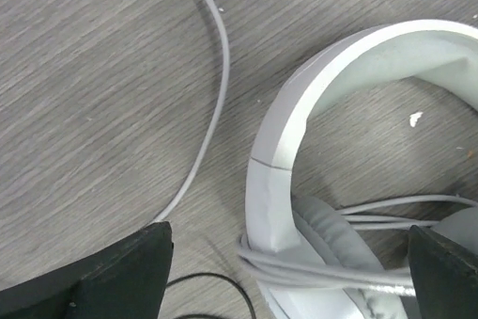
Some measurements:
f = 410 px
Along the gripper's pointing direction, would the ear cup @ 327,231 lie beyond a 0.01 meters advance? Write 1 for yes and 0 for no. 1
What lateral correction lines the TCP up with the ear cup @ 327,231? Right by 0.017 meters.
